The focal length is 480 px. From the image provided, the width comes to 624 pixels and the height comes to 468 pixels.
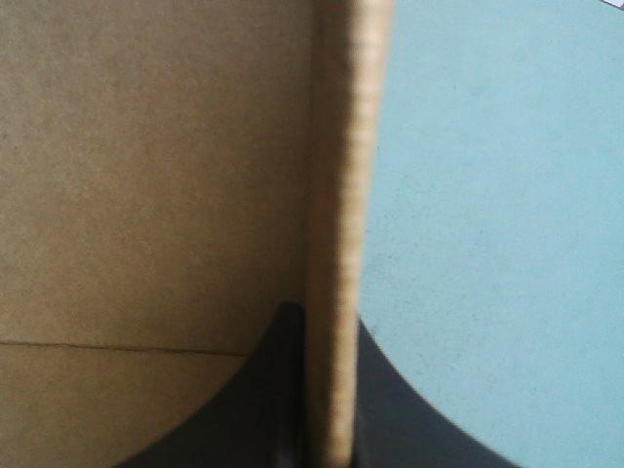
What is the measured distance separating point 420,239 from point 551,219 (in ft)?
0.375

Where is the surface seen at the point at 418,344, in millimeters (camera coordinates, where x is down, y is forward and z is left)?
(102, 368, -82)

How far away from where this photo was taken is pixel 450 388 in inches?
14.36

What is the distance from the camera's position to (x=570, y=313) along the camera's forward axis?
38.9cm

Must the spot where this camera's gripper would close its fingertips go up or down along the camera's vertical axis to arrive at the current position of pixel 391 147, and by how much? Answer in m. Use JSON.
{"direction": "up", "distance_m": 0.084}

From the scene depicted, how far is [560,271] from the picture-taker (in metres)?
0.394

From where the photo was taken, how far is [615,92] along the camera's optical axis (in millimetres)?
433

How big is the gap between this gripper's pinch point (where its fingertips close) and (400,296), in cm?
26.1

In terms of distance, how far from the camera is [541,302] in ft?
1.271

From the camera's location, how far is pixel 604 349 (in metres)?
0.388

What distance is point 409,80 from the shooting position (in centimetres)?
40.5

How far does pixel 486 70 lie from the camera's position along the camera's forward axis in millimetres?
417

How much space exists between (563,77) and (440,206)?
16.7cm

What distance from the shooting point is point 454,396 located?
364 millimetres

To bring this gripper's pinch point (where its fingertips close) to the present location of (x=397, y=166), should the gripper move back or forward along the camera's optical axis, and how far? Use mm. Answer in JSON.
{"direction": "forward", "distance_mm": 269}

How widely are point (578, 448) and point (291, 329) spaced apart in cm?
37.3

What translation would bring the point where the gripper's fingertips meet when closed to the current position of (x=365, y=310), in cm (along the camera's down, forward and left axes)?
(4.4, 24.5, -4.0)

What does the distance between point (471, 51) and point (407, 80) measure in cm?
6.6

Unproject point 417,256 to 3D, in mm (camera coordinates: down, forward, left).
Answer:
(36, 380, -84)

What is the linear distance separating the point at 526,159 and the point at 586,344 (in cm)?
15.6

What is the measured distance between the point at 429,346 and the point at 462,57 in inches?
9.59

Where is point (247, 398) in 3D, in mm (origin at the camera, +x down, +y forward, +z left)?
(30, 77, 10)
